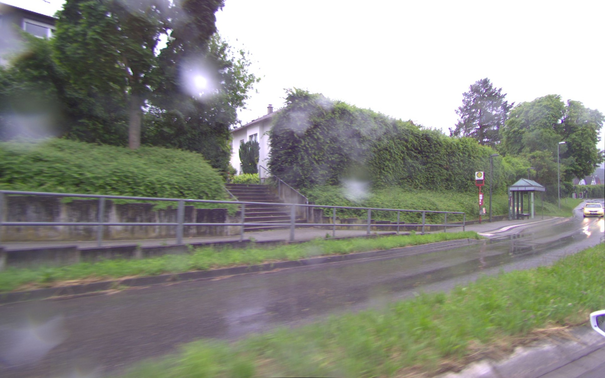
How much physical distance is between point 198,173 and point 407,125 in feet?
45.0

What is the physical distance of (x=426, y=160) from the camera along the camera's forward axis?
20.6 metres

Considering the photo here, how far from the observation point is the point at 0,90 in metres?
11.6

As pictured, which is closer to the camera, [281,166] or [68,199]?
[68,199]

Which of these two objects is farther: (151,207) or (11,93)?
(11,93)

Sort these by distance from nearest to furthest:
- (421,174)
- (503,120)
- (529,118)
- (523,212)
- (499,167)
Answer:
(421,174) < (523,212) < (499,167) < (529,118) < (503,120)

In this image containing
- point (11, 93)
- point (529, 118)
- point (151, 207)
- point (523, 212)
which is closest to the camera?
point (151, 207)

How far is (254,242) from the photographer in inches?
303

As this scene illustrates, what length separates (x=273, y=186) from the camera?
47.7 ft

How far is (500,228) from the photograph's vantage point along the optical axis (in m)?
16.9

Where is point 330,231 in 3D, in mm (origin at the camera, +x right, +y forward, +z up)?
(793, 9488, -1171)

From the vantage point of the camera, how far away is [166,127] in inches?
579

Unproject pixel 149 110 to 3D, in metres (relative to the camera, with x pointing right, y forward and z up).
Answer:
(-8.04, 16.02, 4.03)

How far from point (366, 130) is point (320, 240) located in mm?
8915

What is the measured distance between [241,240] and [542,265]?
614cm

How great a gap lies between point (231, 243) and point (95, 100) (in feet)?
34.4

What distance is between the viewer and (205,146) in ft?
54.3

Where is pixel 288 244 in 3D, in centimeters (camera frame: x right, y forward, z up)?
(-43, 805, -133)

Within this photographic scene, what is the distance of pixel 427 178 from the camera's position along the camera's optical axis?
2079cm

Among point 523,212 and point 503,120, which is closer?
point 523,212

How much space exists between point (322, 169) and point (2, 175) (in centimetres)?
1056

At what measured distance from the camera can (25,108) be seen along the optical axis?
1210 centimetres

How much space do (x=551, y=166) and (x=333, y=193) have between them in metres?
37.7
